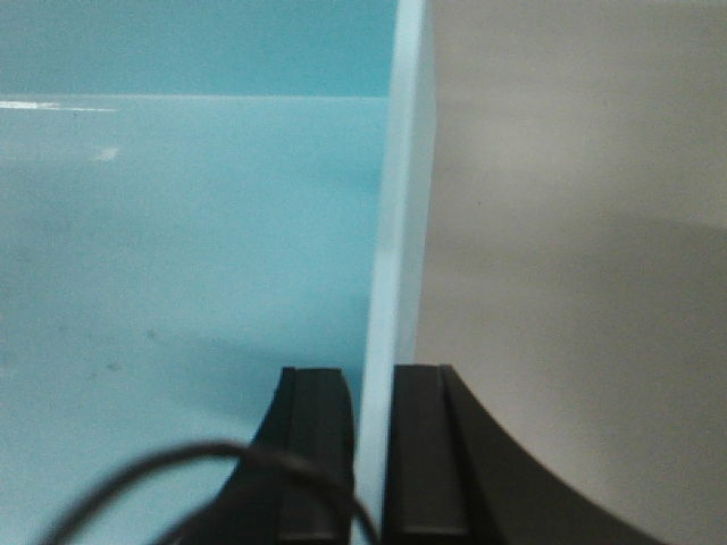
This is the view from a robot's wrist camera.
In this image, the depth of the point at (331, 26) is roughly 19 centimetres.
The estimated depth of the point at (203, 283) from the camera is 20 centimetres.
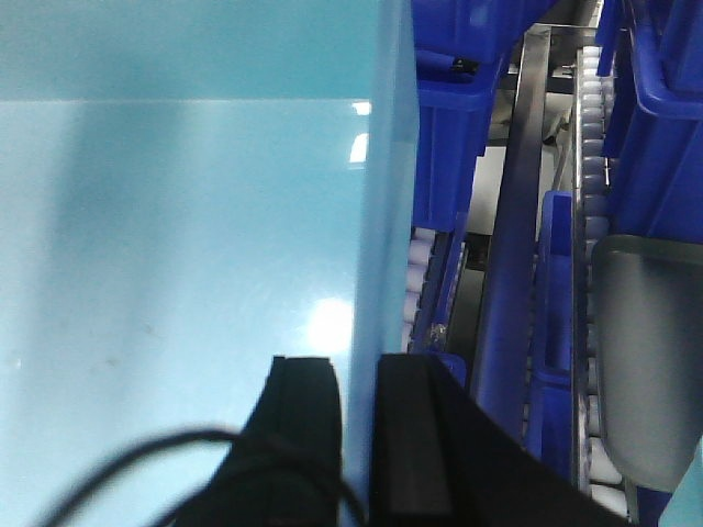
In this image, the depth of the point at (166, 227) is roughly 23 centimetres.
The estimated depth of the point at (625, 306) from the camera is 50 centimetres.
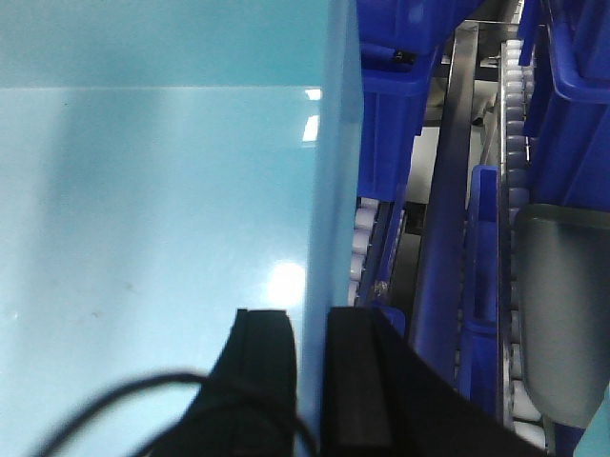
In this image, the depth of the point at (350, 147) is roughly 17 centimetres.
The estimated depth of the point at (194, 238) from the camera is 23 centimetres.
